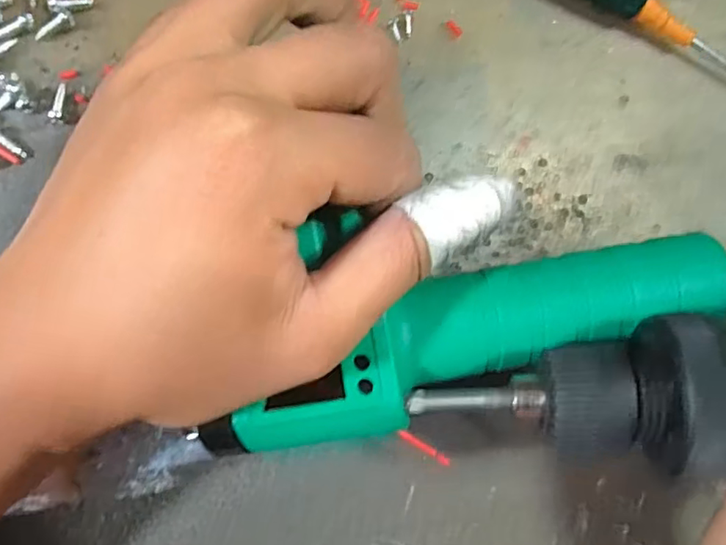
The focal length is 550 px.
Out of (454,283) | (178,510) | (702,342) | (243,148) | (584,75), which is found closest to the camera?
(243,148)

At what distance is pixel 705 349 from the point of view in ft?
0.42

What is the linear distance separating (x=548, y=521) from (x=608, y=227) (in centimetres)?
11.7

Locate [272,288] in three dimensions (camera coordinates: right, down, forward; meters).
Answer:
(-0.019, 0.004, 0.119)

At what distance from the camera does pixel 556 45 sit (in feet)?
0.72

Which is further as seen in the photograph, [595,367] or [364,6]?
[364,6]

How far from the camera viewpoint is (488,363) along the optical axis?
163mm

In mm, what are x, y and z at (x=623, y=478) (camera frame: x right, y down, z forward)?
(105, 83, 218)

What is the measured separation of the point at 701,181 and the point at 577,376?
5.25 inches

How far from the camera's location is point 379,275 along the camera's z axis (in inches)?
5.18

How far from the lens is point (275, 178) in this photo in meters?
0.11

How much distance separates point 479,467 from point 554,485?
3.1 centimetres

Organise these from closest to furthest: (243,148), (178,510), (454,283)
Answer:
(243,148) → (454,283) → (178,510)

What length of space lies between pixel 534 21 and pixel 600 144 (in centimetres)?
5.3

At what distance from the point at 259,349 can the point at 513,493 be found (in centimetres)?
14.0

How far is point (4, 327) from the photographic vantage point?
0.409ft

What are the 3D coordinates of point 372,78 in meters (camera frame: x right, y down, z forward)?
(0.002, -0.047, 0.140)

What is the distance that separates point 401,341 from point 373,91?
0.07 meters

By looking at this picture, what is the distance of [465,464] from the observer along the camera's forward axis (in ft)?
0.69

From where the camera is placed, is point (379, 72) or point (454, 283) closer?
point (379, 72)

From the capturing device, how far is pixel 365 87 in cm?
14.1

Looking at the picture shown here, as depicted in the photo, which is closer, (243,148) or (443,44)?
(243,148)

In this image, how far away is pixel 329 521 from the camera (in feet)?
0.66
